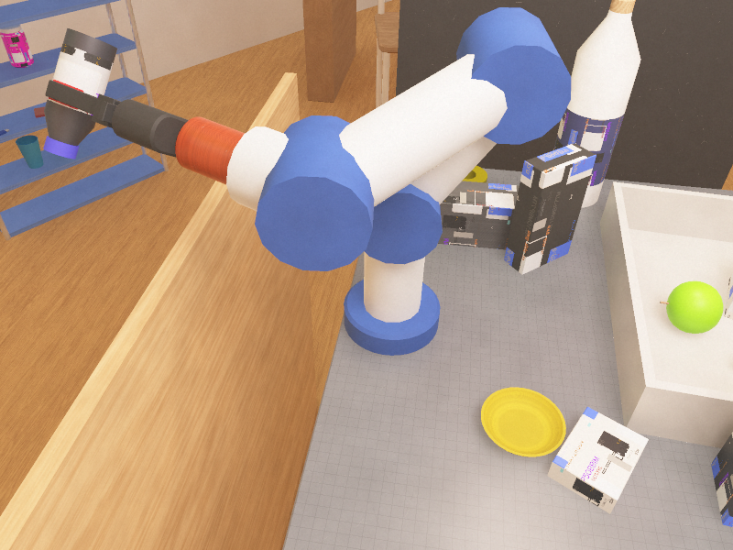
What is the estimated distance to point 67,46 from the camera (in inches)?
22.69

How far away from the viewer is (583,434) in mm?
631

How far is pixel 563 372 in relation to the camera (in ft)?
2.391

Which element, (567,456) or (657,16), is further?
(657,16)

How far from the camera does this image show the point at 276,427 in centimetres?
117.4

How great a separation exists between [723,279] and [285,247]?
0.676 m

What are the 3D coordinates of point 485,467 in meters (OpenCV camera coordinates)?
(0.122, 0.199, 0.630)

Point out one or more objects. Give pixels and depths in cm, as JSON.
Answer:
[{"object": "bottle", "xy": [601, 92], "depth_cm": 87.0}, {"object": "box", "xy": [548, 206], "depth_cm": 80.2}, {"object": "bowl", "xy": [523, 422], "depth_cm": 66.9}]

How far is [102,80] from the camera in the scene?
1.952ft

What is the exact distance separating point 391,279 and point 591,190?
1.498ft

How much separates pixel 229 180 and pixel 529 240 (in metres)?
0.461

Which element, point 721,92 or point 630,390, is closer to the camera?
point 630,390

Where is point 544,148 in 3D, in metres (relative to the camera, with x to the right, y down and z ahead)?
(0.393, -0.280, 1.348)

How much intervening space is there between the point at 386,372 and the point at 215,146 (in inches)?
13.34

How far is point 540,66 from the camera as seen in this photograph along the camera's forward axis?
1.693 feet

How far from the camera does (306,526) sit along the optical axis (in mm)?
579

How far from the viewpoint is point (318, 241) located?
488 millimetres
